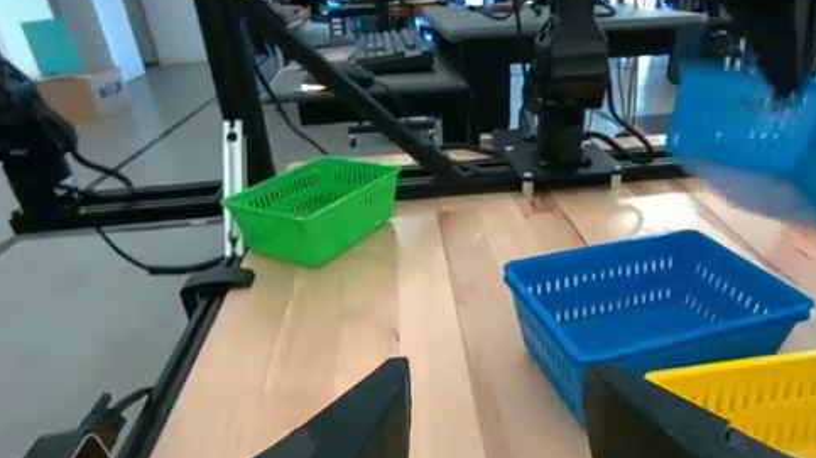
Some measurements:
Question: Which way should the blue basket at column 791, row 156 slide to get farther from the centre of the photo, left or right?
Answer: Right

Question: Which border of the frame, left or right, lies furthest from the blue basket at column 791, row 156?
Answer: Left

